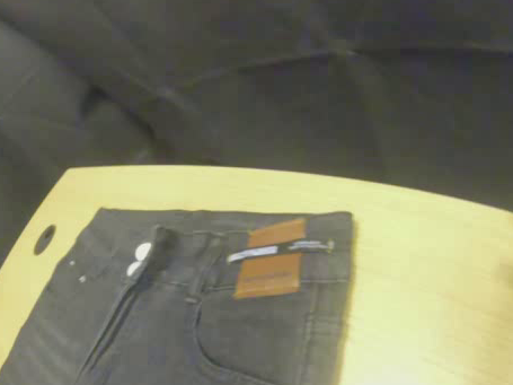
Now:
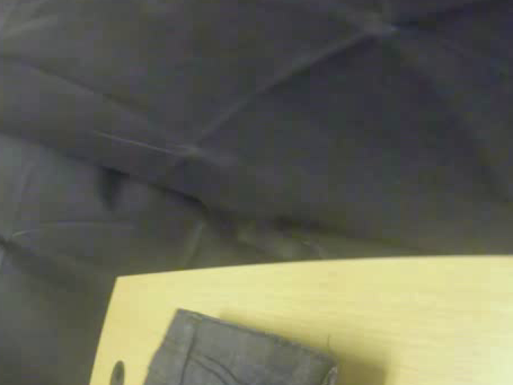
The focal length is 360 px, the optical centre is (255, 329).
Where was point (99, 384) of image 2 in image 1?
[24, 246]
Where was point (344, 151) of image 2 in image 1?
[279, 125]
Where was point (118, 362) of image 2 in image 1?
[50, 226]
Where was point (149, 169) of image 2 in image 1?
[127, 97]
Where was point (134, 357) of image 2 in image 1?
[59, 226]
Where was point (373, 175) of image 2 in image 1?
[294, 149]
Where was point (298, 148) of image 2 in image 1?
[247, 113]
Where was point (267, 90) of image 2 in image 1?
[244, 66]
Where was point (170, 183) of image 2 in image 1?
[138, 113]
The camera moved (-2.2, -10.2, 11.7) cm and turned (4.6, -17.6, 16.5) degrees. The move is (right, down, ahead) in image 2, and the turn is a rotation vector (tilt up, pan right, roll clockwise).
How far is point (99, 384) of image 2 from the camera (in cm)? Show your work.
Match in image 1: (24, 246)
Lens distortion: too large to triangulate
Estimated depth: about 50.3 cm
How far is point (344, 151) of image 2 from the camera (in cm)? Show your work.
Match in image 1: (279, 125)
Lens distortion: too large to triangulate
Estimated depth: about 40.5 cm
